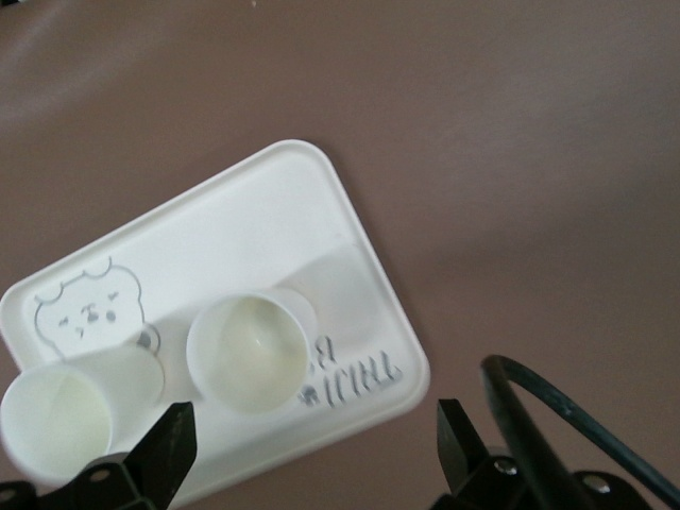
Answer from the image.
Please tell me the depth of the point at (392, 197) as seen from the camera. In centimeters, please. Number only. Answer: 30.8
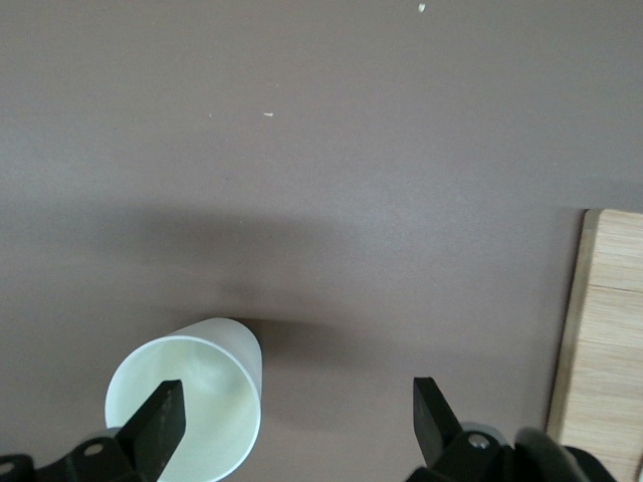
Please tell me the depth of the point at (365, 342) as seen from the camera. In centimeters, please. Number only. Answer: 27.1
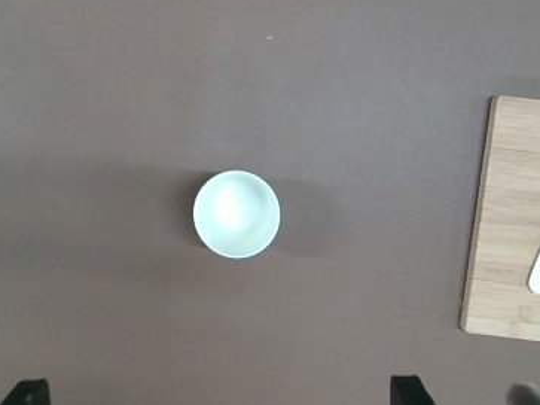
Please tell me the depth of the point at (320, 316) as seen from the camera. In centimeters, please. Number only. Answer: 59.6
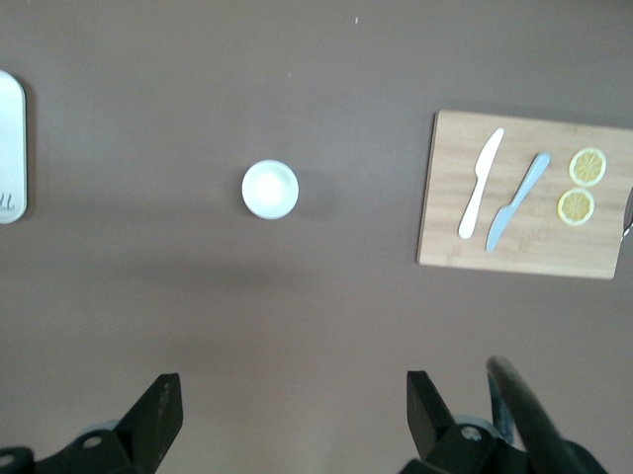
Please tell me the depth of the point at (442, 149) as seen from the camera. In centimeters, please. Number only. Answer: 58.2
